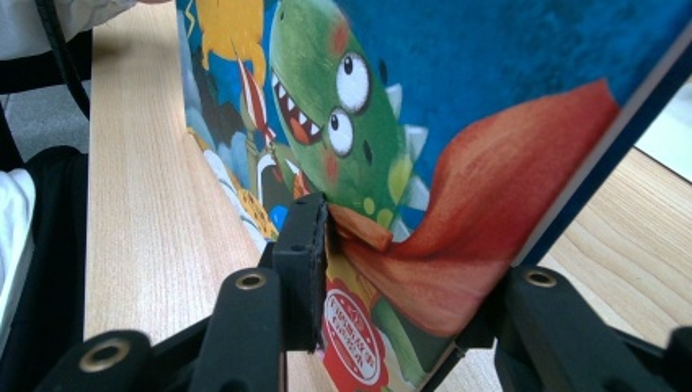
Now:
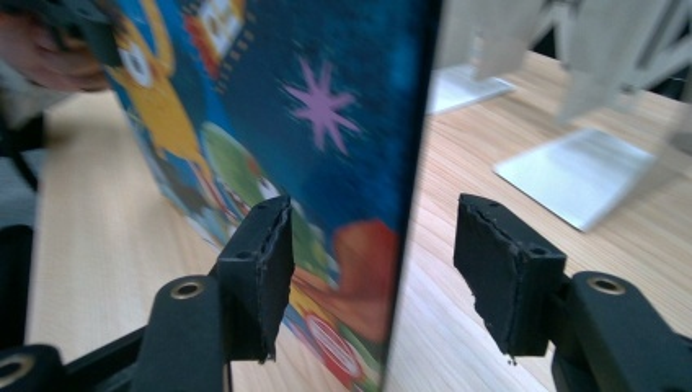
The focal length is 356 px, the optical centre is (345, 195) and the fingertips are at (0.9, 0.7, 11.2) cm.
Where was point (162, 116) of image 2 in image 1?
[223, 2]
